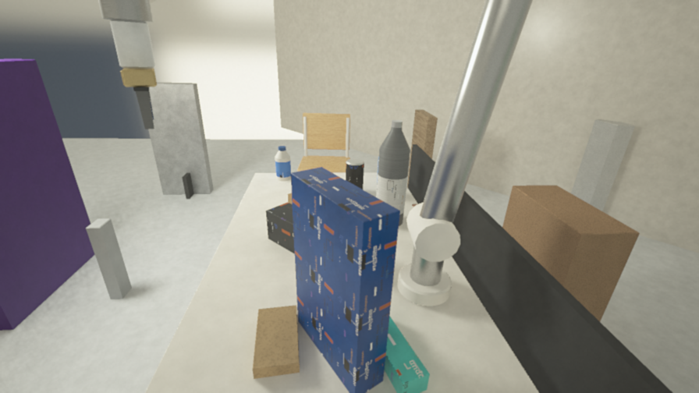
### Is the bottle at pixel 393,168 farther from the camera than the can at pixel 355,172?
No.

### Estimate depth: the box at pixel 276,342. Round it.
About 56 cm.

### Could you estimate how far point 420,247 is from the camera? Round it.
About 64 cm.

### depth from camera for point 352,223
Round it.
About 39 cm.

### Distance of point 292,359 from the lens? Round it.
About 53 cm.

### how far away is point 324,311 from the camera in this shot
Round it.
About 52 cm.

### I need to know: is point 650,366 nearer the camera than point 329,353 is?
No.

